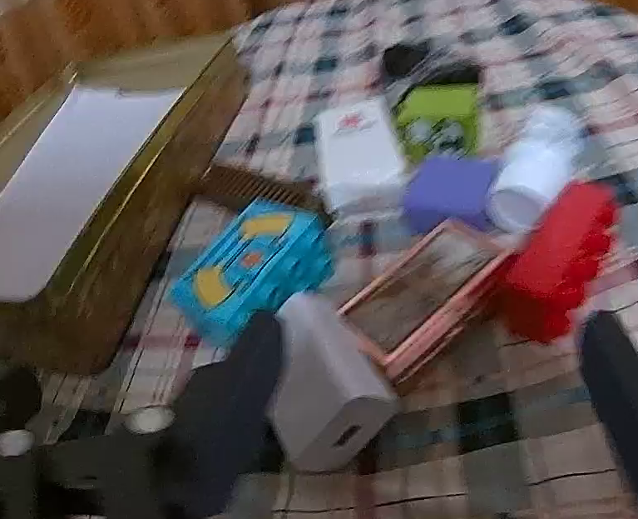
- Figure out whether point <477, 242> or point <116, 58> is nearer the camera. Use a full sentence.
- Of point <116, 58> and point <477, 242>, nearest the camera position is point <477, 242>.
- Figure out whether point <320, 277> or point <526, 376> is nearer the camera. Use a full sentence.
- Of point <526, 376> and point <320, 277>, nearest the camera position is point <526, 376>.
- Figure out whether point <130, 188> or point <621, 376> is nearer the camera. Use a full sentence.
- Of point <621, 376> and point <130, 188>, nearest the camera position is point <621, 376>.
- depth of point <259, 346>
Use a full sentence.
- The picture puts point <259, 346> at a depth of 0.10m.
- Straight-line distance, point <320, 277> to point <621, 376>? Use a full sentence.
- The estimated distance from point <621, 376> to point <320, 277> is 0.16m.
